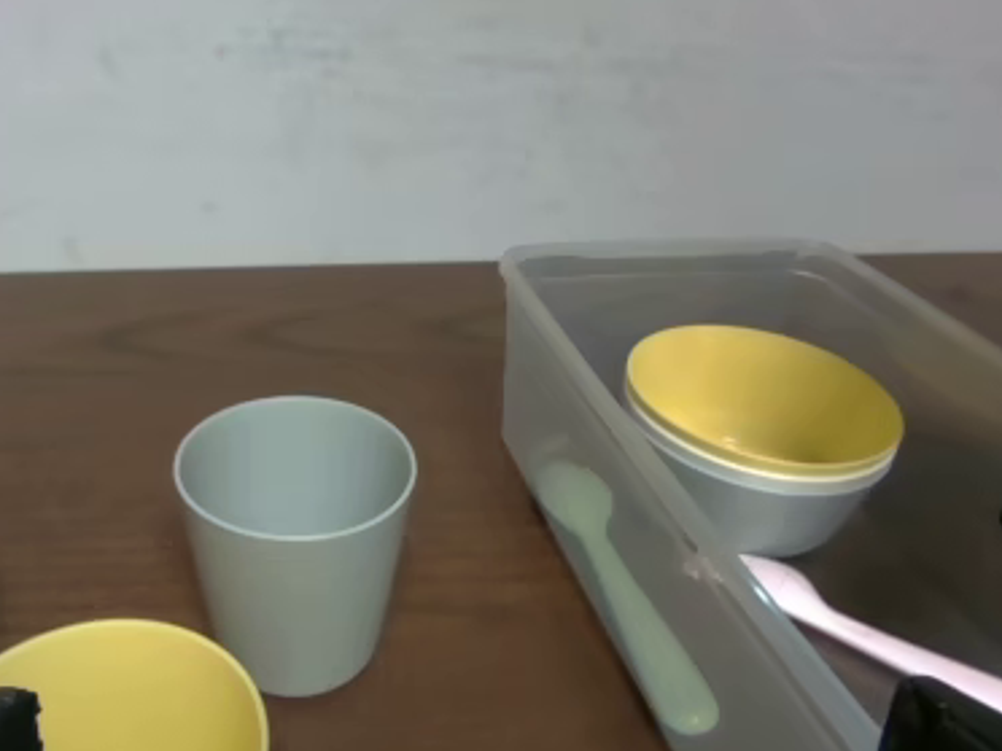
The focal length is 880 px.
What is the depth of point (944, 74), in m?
0.63
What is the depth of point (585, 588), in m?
0.36
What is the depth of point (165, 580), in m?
0.35
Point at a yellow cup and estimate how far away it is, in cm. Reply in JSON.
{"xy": [154, 736], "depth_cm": 23.3}
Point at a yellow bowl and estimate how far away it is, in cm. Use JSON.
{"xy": [752, 394], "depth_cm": 42.0}
